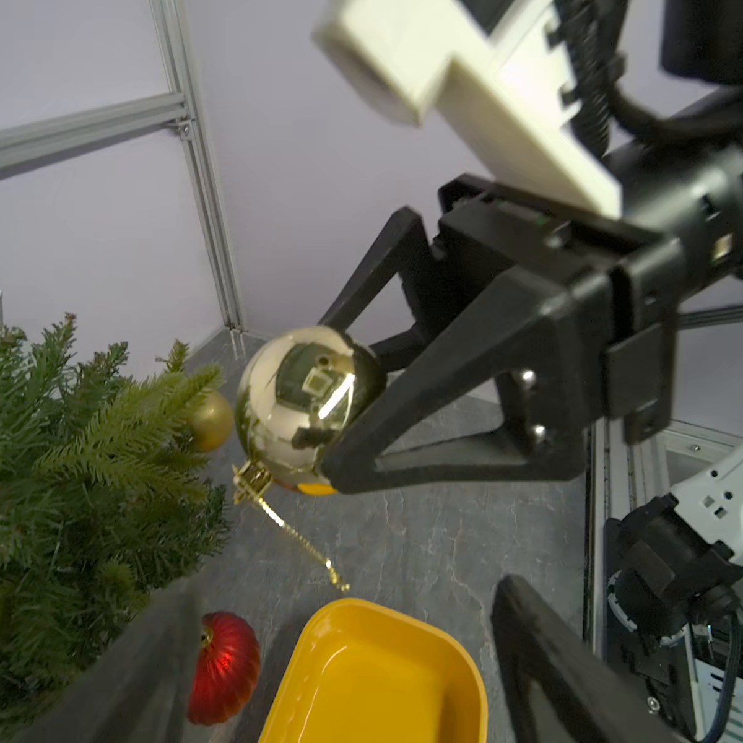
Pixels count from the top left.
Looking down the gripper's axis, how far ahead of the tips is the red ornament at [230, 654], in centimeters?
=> 10 cm.
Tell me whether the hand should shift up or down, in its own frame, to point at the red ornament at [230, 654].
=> Down.
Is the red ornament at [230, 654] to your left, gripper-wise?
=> Yes.
